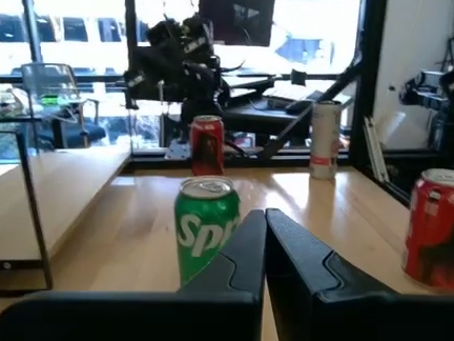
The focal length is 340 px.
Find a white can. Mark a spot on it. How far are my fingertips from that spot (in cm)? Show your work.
Where the fingertips would meet: at (260, 223), depth ≈ 11.0 cm
White can: at (325, 145), depth ≈ 68.4 cm
Forward = object depth - fingertip depth = 68.4 - 11.0 = 57.4 cm
Right of the fingertips ≈ 18.3 cm
Down from the fingertips ≈ -5.5 cm
Straight-line distance = √(forward² + right² + down²) = √(57.4² + 18.3² + (-5.5)²) = 60.5 cm
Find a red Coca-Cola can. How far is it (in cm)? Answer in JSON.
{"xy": [449, 197], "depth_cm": 33.7}
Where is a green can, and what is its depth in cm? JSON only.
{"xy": [208, 200], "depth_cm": 27.4}
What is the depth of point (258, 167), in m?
0.766
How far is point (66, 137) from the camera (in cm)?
246.9
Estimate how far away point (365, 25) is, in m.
0.698
